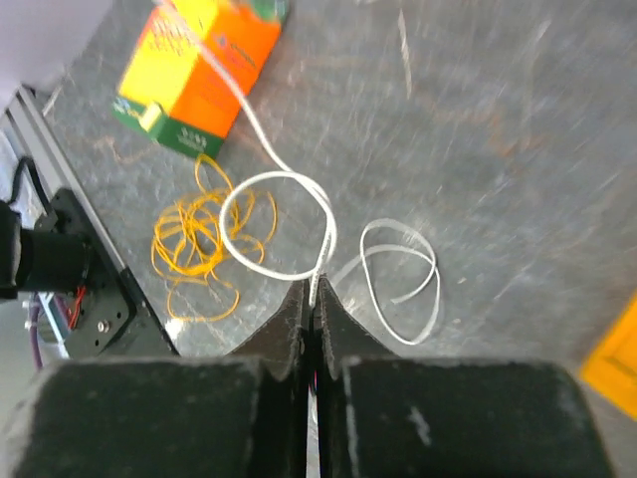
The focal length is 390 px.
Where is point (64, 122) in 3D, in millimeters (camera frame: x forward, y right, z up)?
(483, -317, 146)

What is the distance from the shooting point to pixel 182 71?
0.30 meters

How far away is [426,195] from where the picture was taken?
0.876 feet

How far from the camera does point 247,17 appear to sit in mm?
310

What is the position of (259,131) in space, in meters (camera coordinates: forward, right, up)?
(0.340, -0.050, 0.094)

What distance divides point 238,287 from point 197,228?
0.07m

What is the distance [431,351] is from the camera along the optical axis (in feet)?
0.82

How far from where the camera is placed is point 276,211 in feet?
1.05

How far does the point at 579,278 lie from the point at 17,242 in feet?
1.39

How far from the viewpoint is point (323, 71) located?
0.32 m

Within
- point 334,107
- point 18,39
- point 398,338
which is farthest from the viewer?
point 18,39

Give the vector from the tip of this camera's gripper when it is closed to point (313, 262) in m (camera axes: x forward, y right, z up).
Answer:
(0.150, -0.001, 0.001)

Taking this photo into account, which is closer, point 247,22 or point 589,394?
point 589,394

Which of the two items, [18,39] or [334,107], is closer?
[334,107]

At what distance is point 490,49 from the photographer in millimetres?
262

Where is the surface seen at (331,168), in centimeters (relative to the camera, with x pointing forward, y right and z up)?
(30.3, 1.2, 5.5)

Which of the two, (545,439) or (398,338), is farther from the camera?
(398,338)

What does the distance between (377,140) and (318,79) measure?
80 millimetres

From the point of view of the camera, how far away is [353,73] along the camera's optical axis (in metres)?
0.31

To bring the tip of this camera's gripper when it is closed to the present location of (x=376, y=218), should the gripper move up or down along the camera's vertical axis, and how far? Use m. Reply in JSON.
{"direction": "up", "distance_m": 0.033}

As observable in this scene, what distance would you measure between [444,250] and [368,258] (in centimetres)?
5.3

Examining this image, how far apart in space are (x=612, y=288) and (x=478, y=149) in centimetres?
11.2

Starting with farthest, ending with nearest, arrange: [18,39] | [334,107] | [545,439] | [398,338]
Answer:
[18,39], [334,107], [398,338], [545,439]

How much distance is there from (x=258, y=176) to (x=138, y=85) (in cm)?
12.2

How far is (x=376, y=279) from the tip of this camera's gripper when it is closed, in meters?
0.13

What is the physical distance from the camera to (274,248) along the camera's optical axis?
31.6 centimetres

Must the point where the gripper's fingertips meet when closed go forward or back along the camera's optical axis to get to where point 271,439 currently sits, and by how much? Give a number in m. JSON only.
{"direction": "back", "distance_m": 0.105}
